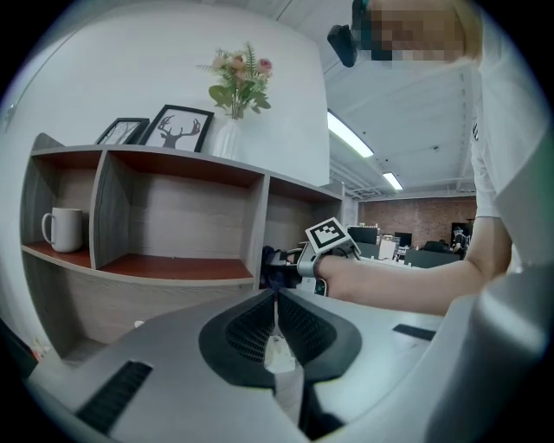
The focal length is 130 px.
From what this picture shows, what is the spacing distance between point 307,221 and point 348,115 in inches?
86.68

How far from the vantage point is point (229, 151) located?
0.245 metres

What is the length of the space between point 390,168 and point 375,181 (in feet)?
2.998

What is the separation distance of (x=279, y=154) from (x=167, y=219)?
1.271ft

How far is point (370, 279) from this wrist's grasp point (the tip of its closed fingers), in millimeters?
154

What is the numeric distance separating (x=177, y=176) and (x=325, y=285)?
0.403m

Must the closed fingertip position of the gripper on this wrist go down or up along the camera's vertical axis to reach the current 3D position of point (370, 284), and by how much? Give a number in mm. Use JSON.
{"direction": "down", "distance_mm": 43}

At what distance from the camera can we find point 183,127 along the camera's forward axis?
0.249 m

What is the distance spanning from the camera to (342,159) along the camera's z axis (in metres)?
2.852

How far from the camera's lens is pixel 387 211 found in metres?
4.003

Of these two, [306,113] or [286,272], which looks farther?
[306,113]

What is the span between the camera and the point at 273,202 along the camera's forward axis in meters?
0.404

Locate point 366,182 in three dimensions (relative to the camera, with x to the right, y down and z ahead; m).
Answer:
(3.071, -1.347, 3.890)

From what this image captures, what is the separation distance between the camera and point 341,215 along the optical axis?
0.381 m

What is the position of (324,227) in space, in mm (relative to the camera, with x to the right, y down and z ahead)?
(93, 12, 250)

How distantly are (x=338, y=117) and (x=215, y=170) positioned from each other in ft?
5.865

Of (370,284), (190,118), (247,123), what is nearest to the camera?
(370,284)

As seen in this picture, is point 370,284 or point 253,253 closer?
point 370,284

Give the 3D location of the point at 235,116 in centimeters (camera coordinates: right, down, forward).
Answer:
(-10.1, -25.7, 25.8)

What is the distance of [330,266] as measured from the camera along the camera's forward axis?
20.7 centimetres

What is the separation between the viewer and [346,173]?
3425 millimetres

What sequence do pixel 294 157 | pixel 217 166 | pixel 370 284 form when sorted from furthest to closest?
pixel 294 157 → pixel 217 166 → pixel 370 284

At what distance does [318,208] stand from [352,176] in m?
4.007

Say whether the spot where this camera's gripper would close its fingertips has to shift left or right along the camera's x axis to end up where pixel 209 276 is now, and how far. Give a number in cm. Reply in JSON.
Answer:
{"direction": "left", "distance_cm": 13.5}

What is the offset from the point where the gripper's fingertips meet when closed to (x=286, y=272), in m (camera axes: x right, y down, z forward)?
(0.010, 0.052, 0.152)

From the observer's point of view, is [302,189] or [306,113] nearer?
[302,189]

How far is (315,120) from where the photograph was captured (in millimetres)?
510
